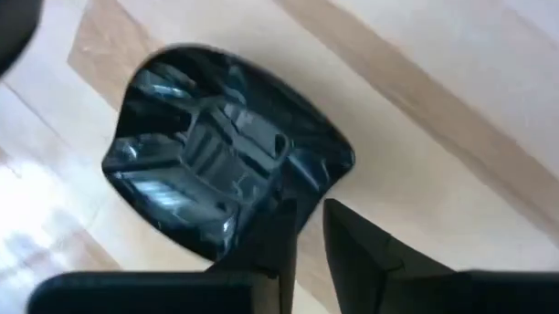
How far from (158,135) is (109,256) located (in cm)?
12.0

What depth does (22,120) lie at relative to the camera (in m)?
0.186

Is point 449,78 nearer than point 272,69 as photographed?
Yes

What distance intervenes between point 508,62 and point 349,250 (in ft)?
0.267

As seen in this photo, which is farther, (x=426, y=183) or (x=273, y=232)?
(x=426, y=183)

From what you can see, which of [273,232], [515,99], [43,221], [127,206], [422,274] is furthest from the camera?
[43,221]

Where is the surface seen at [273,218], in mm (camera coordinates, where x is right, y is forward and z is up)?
(-2, 87, -18)

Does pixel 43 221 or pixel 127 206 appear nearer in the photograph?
pixel 127 206

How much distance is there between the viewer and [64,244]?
204 mm

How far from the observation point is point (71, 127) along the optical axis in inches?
6.78

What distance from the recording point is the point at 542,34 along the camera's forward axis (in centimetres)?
9.0

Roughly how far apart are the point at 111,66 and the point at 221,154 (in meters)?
0.086

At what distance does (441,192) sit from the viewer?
0.111 metres

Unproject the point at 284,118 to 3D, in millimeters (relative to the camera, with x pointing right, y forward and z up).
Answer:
(2, 111, 14)

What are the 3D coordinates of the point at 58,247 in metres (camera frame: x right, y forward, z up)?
(-0.156, 0.208, -0.064)

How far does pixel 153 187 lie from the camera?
0.121 m

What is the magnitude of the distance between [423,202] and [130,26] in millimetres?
152

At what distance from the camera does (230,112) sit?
0.114 m

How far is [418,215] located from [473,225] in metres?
0.019

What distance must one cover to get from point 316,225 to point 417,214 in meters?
0.043

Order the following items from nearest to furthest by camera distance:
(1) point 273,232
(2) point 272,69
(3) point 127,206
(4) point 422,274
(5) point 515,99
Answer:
(4) point 422,274
(1) point 273,232
(5) point 515,99
(2) point 272,69
(3) point 127,206

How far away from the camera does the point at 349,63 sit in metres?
0.112

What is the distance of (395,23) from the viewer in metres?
0.103
